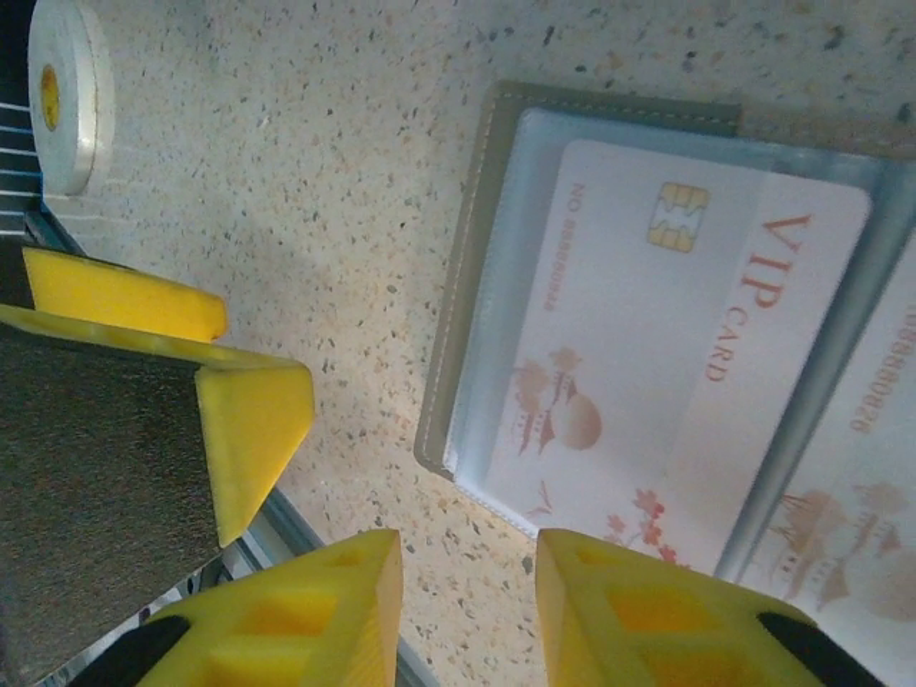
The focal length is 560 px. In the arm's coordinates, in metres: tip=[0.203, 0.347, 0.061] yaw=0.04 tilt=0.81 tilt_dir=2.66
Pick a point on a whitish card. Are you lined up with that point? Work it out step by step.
Whitish card: pixel (673, 329)
Where the gripper would land if it went straight down: (591, 493)
Error right in the picture ≈ 0.018 m
Error up in the picture ≈ 0.037 m
Picture right, in the arm's axes = (cos(yaw), sin(yaw)) = (cos(0.04), sin(0.04)) = (0.999, 0.040)
Picture up, in the arm's axes = (-sin(yaw), cos(yaw)) = (-0.040, 0.999)
Move = error right · picture right + error up · picture up = 0.018 · (0.999, 0.040) + 0.037 · (-0.040, 0.999) = (0.017, 0.038) m
Target = tip + move = (0.203, 0.347) + (0.017, 0.038) = (0.220, 0.385) m
Length of the move = √(0.017² + 0.038²) = 0.042 m
Lined up (within 0.02 m)? 0.042 ≥ 0.02, so no
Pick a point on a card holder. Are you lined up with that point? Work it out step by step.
Card holder: pixel (480, 286)
Where the gripper would land if it went straight down: (591, 493)
Error right in the picture ≈ -0.037 m
Error up in the picture ≈ 0.047 m
Picture right, in the arm's axes = (cos(yaw), sin(yaw)) = (cos(0.04), sin(0.04)) = (0.999, 0.040)
Picture up, in the arm's axes = (-sin(yaw), cos(yaw)) = (-0.040, 0.999)
Move = error right · picture right + error up · picture up = -0.037 · (0.999, 0.040) + 0.047 · (-0.040, 0.999) = (-0.039, 0.045) m
Target = tip + move = (0.203, 0.347) + (-0.039, 0.045) = (0.164, 0.392) m
Length of the move = √((-0.039)² + 0.045²) = 0.060 m
Lined up (within 0.02 m)? 0.060 ≥ 0.02, so no
